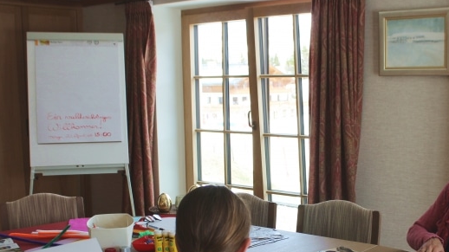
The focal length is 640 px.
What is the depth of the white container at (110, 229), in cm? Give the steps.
Edges: (86, 226), (133, 226)
Actual size parallel to the image plane ≈ 17.7 cm
Size in the image = 133 − 86 = 47 px
Distance from the camera = focal length × actual size / size in the image = 640 × 17.7 / 47 = 241.0 cm
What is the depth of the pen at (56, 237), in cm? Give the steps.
Edges: (43, 248), (70, 225)
Actual size parallel to the image plane ≈ 14.3 cm
Size in the image = √((70 − 43)² + (248 − 225)²) = 35 px
Distance from the camera = focal length × actual size / size in the image = 640 × 14.3 / 35 = 261.5 cm
